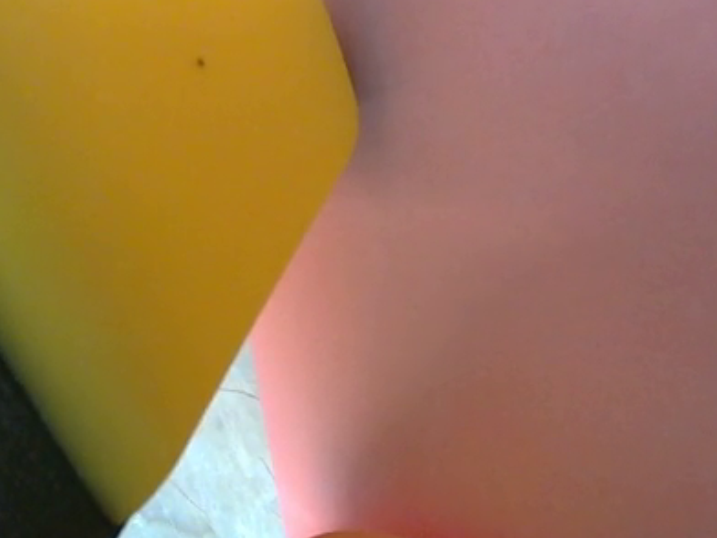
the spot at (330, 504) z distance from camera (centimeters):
9.0
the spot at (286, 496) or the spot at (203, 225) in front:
spot at (203, 225)
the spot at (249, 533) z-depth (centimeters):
12.1
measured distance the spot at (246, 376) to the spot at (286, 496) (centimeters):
1.9
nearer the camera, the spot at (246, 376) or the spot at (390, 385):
spot at (390, 385)
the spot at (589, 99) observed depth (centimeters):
5.1
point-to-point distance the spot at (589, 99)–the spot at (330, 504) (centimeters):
6.0
